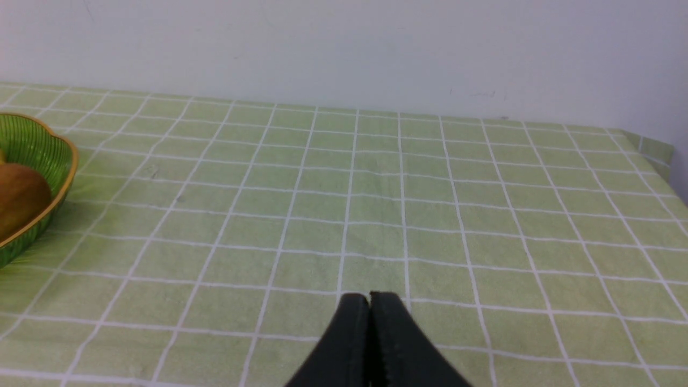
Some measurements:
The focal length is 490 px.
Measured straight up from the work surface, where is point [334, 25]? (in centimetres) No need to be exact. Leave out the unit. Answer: 9
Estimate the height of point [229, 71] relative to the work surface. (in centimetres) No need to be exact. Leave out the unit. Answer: 3
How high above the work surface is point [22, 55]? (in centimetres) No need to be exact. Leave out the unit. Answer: 3
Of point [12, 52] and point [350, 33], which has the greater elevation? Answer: point [350, 33]
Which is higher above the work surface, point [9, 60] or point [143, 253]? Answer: point [9, 60]
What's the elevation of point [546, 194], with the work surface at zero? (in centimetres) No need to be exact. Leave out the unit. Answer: 0
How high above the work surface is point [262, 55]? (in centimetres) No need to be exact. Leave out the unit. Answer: 5
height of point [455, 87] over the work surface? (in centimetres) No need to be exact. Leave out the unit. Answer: 3
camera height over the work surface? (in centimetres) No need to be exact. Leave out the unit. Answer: 24
